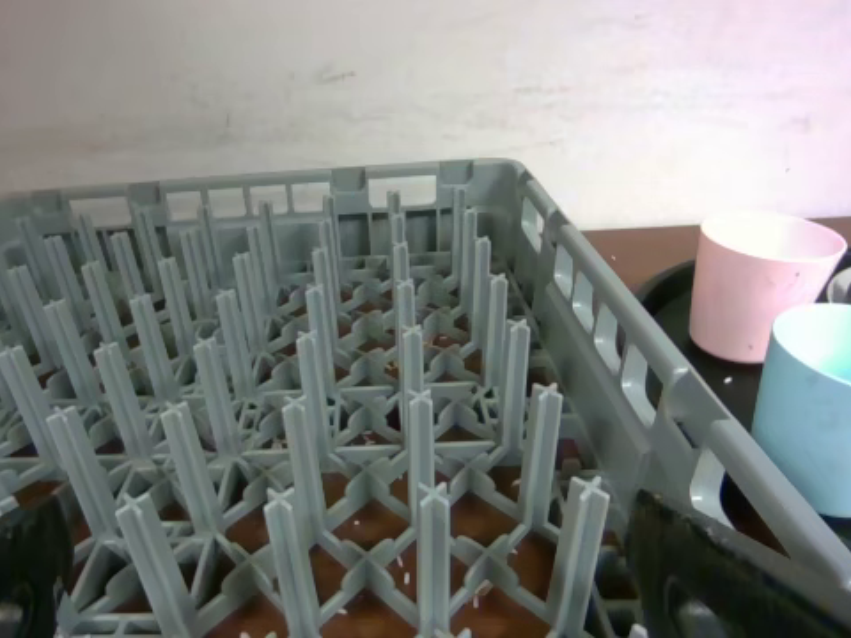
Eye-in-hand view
The light-blue cup at (837, 399) sideways from the fingers: how far in cm?
20.7 to the right

If we only count the gripper's forward direction, how far is the pink cup at (802, 247) from the fingertips in cm?
27.9

Does the pink cup at (802, 247) lie left or right of the jaws?
right

